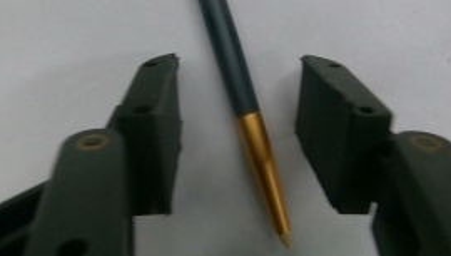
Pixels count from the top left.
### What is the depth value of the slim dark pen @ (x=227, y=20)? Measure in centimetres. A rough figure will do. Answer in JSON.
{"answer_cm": 10}

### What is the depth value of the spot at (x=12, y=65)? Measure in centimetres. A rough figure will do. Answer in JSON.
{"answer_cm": 10}

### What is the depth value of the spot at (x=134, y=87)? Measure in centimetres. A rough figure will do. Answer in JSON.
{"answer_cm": 8}

